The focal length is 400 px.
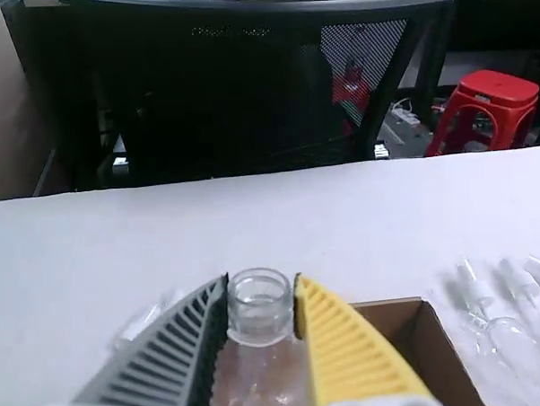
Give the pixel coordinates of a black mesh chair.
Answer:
(244, 83)

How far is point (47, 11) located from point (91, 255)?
4.400ft

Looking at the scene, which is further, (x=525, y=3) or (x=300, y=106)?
(x=525, y=3)

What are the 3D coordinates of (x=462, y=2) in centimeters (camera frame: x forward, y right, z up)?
(181.8, 86.4, 90.1)

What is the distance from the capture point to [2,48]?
116.6 centimetres

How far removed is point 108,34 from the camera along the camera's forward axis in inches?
19.25

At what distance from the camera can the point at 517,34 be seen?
1.928 meters

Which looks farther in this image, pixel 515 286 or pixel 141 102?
pixel 141 102

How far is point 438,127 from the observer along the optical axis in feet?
5.758

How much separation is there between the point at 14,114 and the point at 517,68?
2214 millimetres

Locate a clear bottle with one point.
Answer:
[257, 310]

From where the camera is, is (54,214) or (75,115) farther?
(75,115)

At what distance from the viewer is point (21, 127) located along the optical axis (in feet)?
4.110

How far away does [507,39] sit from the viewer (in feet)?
6.380

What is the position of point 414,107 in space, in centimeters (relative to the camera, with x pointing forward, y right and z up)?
(217.4, 77.7, 51.2)

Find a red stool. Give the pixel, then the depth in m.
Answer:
[486,110], 1.568 m

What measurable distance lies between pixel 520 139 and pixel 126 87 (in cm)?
163.9

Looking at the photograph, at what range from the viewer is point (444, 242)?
0.439 meters

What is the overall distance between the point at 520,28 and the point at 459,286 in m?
2.034

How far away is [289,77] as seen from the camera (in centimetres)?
57.0
